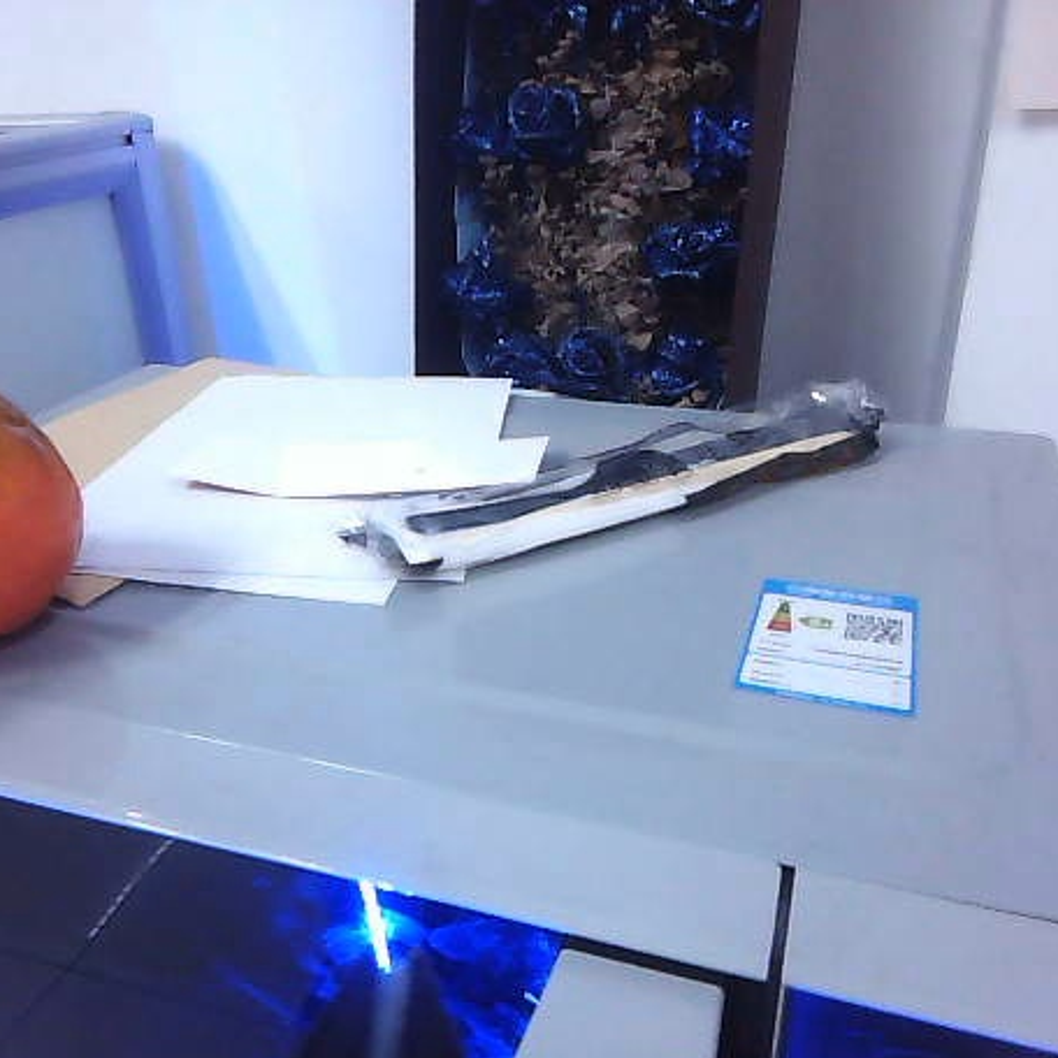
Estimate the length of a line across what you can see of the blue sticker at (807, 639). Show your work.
True size ≈ 4.5 cm
Endpoints: (748, 630), (917, 657)
Size in the image = √((917 − 748)² + (657 − 630)²) = 171 px
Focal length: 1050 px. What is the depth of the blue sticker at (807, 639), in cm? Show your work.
Depth = focal length × true size ÷ size in the image = 1050 × 4.5 ÷ 171 = 27.6 cm
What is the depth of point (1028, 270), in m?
0.52
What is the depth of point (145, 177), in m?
0.80
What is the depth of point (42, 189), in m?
0.72
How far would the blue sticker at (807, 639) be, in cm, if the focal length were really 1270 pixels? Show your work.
Depth = focal length × true size ÷ size in the image = 1270 × 4.5 ÷ 171 = 33.4 cm
